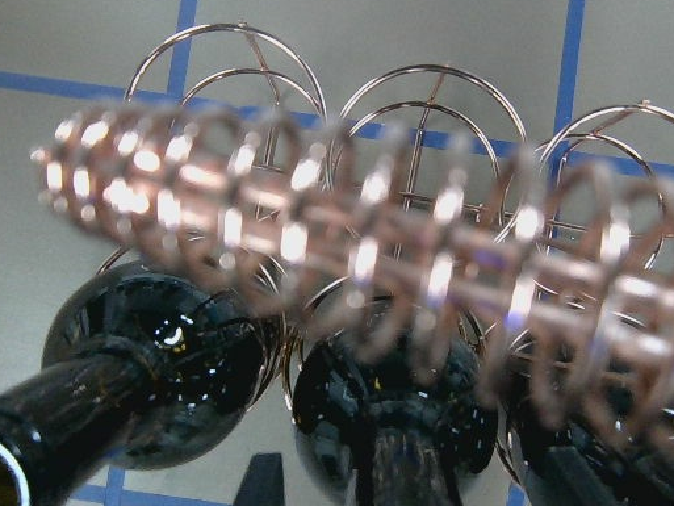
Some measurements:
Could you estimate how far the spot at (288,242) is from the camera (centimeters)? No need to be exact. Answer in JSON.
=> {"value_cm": 12}
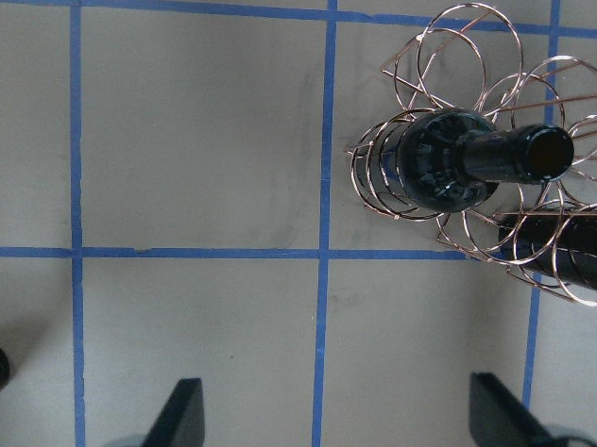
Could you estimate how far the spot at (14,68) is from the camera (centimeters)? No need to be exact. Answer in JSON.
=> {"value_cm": 41}
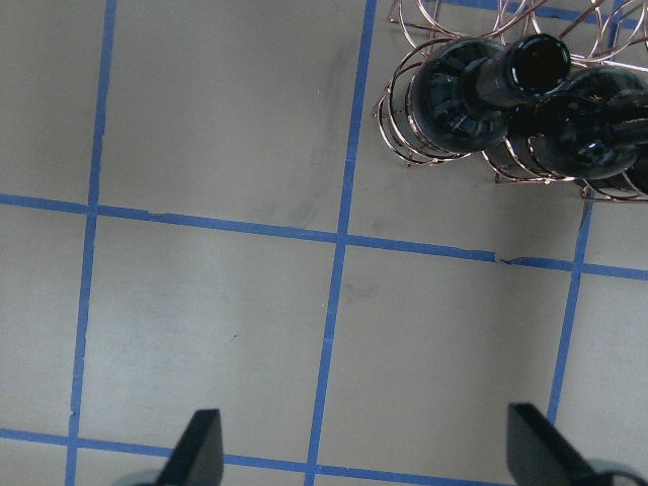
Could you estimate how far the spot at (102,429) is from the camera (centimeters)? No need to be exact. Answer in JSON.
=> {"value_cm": 47}
